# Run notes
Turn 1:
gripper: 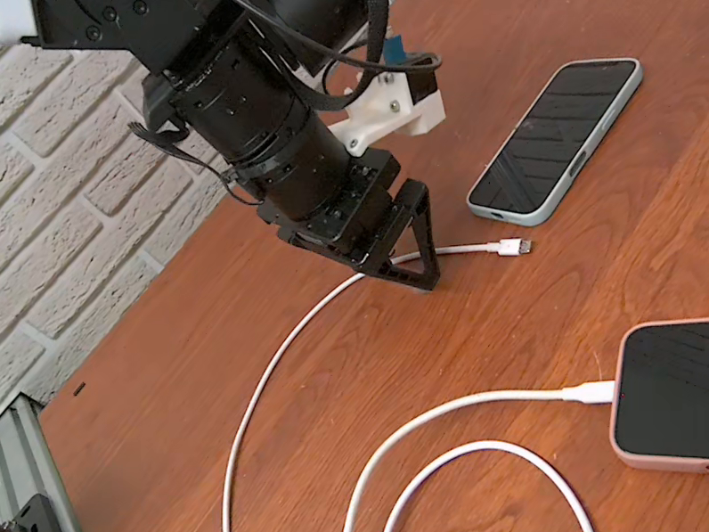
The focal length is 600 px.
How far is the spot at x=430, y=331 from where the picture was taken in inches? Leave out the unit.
16.0
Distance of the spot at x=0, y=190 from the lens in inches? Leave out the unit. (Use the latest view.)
27.1
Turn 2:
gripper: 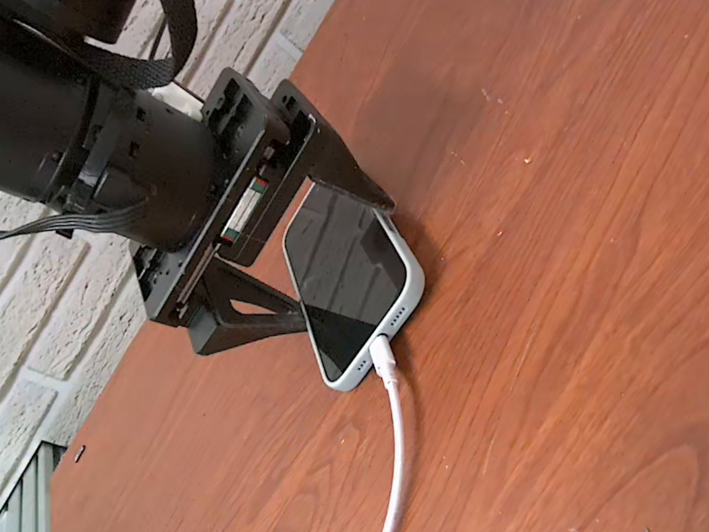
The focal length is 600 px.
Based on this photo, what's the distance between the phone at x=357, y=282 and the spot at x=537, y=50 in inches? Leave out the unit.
5.8
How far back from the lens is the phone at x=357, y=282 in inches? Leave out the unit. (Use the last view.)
12.8
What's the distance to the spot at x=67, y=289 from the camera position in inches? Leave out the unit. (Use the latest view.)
24.8
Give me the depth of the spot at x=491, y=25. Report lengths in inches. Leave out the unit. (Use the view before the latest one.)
25.2
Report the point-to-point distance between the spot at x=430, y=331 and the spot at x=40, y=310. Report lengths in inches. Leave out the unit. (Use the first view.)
20.9
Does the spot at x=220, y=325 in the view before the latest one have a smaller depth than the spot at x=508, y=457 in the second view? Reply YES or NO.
NO
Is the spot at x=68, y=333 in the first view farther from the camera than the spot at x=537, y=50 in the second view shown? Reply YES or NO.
YES
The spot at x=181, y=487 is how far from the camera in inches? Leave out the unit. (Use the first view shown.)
18.0
